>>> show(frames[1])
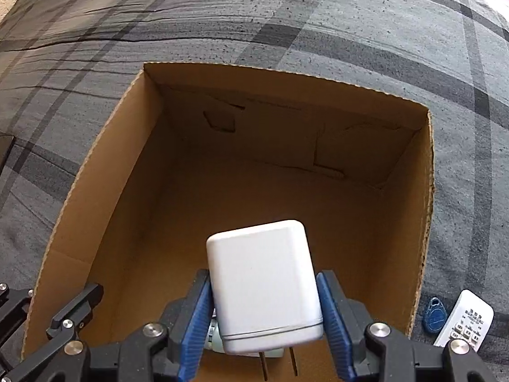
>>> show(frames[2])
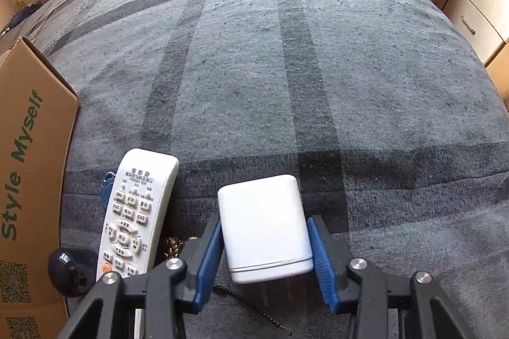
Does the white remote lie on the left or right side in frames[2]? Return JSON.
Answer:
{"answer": "left"}
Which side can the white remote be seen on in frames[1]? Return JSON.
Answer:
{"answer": "right"}
